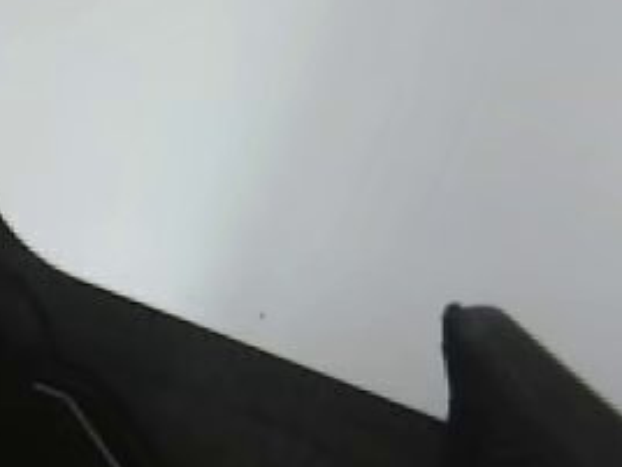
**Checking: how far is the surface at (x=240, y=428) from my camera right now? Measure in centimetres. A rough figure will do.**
The distance between the lens and the surface at (x=240, y=428) is 106 cm.

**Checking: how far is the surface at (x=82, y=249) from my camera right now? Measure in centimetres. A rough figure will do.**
The distance between the lens and the surface at (x=82, y=249) is 32 cm.

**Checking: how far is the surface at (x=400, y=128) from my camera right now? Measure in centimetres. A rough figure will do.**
The distance between the lens and the surface at (x=400, y=128) is 33 cm.

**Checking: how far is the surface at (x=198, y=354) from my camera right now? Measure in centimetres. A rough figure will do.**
The distance between the lens and the surface at (x=198, y=354) is 106 cm.

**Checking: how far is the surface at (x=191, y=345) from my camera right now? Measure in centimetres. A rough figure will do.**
The distance between the lens and the surface at (x=191, y=345) is 106 cm.

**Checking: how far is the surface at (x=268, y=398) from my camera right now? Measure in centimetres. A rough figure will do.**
The distance between the lens and the surface at (x=268, y=398) is 106 cm.

